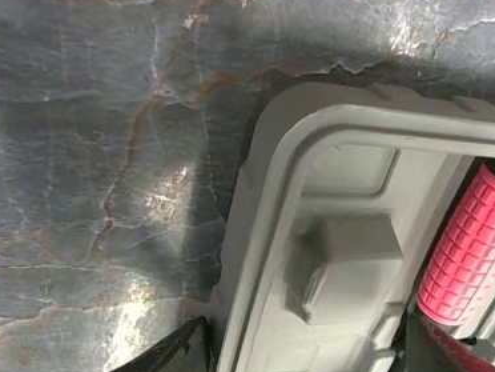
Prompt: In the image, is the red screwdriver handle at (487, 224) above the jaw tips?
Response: yes

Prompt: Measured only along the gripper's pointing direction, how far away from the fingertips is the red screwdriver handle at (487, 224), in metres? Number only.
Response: 0.025

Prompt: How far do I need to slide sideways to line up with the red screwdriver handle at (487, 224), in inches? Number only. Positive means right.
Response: 2.1

